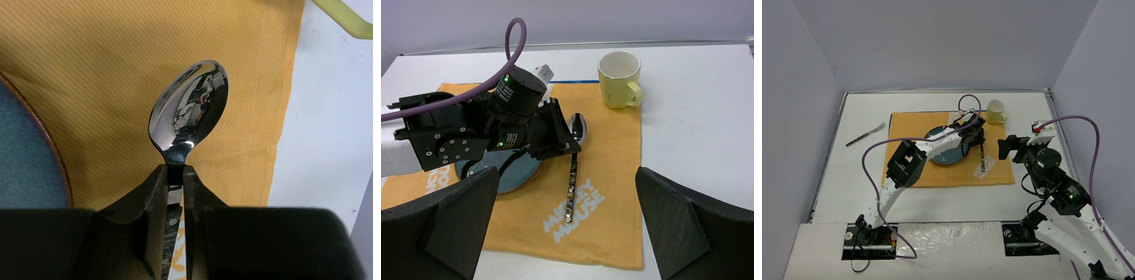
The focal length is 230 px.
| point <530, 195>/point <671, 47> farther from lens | point <671, 47> |
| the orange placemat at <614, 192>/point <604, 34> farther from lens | point <604, 34> |
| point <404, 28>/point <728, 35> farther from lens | point <404, 28> |
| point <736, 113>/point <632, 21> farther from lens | point <632, 21> |
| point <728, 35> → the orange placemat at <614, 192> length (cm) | 52.9 |
